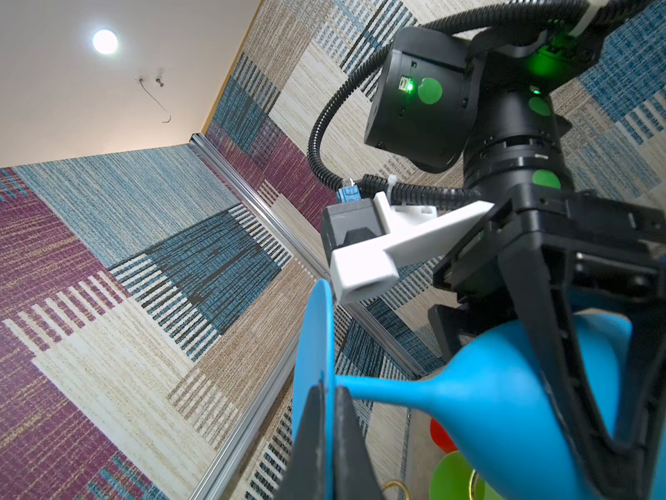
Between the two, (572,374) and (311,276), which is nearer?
(572,374)

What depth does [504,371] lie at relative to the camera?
10.8cm

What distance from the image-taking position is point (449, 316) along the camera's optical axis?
18.6cm

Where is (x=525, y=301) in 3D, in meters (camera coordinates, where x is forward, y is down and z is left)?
(0.110, 0.019, -0.075)

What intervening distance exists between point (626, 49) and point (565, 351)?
66.7cm

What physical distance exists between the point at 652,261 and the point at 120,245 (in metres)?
0.654

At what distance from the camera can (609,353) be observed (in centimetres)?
11.2

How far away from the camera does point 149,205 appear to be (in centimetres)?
60.0

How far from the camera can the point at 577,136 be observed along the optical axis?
1.791 ft

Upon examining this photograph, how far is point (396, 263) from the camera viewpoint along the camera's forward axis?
0.154m

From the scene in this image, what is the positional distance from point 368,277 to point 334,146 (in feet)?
2.034

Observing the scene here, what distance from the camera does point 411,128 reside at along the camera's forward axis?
180 mm

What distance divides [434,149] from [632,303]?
0.122m

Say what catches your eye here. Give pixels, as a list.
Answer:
- matte blue wine glass [487,398]

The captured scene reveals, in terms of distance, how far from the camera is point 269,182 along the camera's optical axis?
2.644 feet

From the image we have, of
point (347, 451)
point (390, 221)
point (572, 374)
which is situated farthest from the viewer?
point (390, 221)

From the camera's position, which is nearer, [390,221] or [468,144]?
[390,221]

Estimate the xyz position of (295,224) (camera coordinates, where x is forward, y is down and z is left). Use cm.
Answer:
(83.9, -7.2, 11.5)
